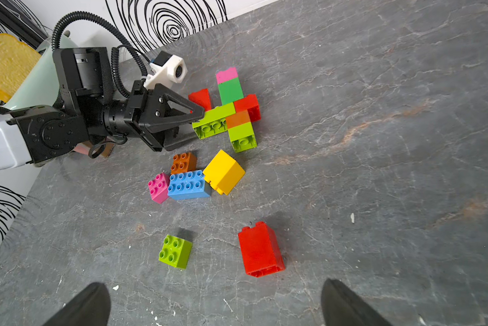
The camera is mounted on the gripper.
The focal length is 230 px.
Along where the gripper points, the separation between its tips and the loose red brick located at (261, 249) is 10.1 cm.
Relative to the gripper, the loose red brick located at (261, 249) is on the right.
Along the tool axis, the long lime brick located at (211, 122) sits beyond the tool tip by 25.7 cm.
